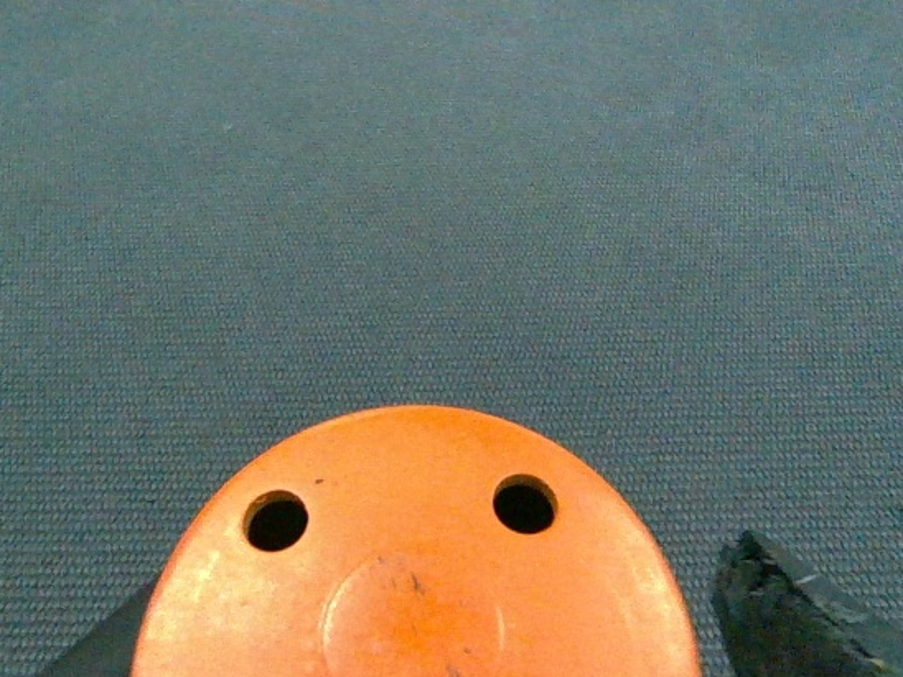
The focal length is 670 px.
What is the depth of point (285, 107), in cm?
26.4
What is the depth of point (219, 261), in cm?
20.2
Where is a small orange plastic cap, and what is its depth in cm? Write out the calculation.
Pixel: (417, 587)
Opposite edges: (159, 585), (676, 585)
Apparent span = 676 - 159 = 517 px
Actual span ≈ 5.4 cm
Distance from the camera = focal length * actual span / apparent span = 670 * 5.4 / 517 = 7.0 cm
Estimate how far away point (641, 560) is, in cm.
6.9
